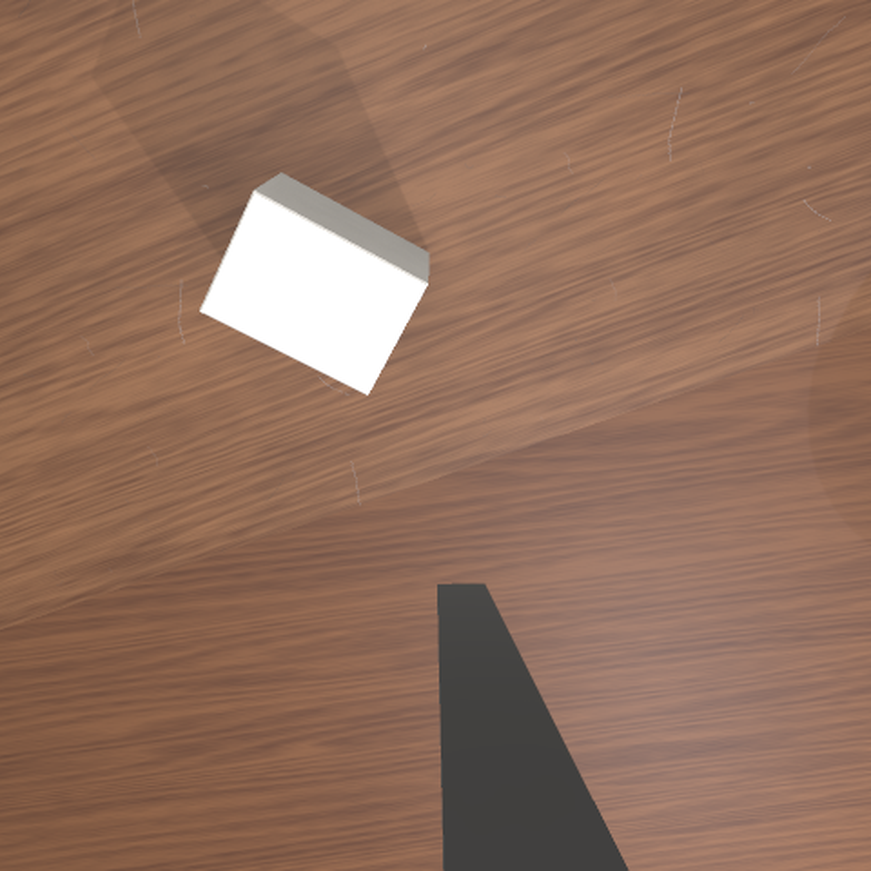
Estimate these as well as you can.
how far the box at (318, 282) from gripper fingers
0.226 metres
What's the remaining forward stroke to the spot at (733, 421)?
0.291 metres
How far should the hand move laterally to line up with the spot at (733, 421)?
Right by 0.180 metres
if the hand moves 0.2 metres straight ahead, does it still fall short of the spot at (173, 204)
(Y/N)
Y
